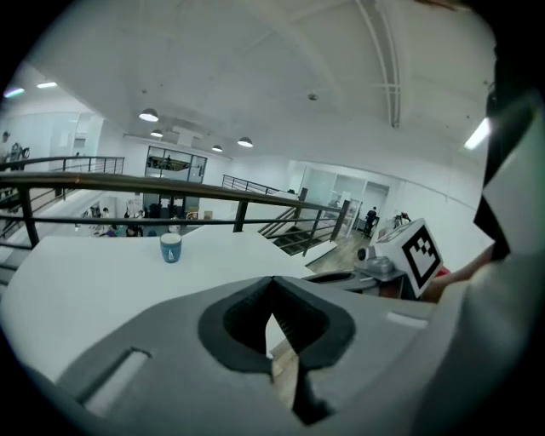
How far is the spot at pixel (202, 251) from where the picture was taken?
55.4 centimeters or so.
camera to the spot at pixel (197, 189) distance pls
Its depth is about 66.0 centimeters.
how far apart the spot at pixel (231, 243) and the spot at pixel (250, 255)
~14.0 centimeters
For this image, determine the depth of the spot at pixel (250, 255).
The spot at pixel (250, 255) sits about 64.3 centimeters away.
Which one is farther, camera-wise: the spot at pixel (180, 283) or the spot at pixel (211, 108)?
The spot at pixel (211, 108) sits farther back.
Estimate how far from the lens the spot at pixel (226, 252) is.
Estimated at 60.7 centimeters.
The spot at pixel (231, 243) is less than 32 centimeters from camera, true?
no
